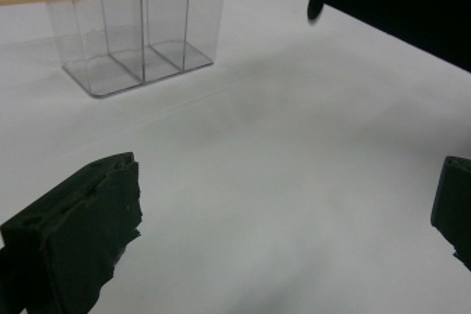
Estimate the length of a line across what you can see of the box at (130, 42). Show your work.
Physical size ≈ 13.3 cm
Edges: (56, 42), (217, 42)
Size in pixels = 217 − 56 = 161 px
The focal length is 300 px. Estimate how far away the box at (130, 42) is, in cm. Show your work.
Distance from the camera = focal length × physical size / size in pixels = 300 × 13.3 / 161 = 24.8 cm
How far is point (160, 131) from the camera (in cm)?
22.6
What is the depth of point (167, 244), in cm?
16.5
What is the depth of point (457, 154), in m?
0.294
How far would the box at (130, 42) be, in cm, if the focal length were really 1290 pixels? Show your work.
Distance from the camera = focal length × physical size / size in pixels = 1290 × 13.3 / 161 = 106.6 cm
